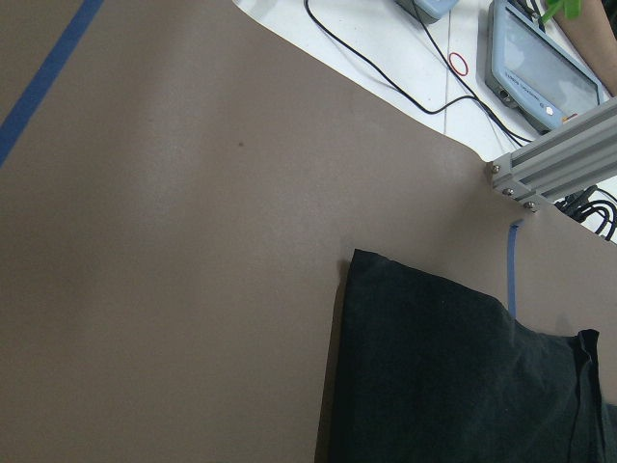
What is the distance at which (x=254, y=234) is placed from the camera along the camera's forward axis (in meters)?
0.295

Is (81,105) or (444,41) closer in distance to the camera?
(81,105)

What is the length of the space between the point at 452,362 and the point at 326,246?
129mm

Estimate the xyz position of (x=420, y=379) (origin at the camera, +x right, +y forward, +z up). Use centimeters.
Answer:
(7.9, 31.8, -10.3)

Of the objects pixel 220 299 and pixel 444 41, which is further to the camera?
pixel 444 41

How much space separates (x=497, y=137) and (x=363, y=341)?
49.8 cm

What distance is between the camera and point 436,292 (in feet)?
1.136

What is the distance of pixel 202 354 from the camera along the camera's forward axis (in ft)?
0.828

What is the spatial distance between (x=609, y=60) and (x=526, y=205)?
2.329 ft

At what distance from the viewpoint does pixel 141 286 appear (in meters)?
0.247

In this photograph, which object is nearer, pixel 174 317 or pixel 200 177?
pixel 174 317

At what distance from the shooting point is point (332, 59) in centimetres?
54.8

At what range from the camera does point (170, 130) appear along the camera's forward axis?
28.8 cm

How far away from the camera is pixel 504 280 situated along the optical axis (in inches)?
16.16

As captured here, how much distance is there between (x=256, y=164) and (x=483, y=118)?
487 millimetres

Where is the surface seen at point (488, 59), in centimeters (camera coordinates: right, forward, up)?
(28.9, 72.3, 28.2)

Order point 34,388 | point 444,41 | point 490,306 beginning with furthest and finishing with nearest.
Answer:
point 444,41
point 490,306
point 34,388

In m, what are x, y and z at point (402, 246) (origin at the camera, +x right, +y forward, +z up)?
(0.075, 0.360, -0.010)

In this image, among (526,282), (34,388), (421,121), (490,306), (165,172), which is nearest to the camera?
(34,388)

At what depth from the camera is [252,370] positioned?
263 mm

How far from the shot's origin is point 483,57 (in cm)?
73.8

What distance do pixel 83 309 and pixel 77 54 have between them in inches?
6.16

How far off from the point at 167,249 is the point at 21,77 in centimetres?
12.6
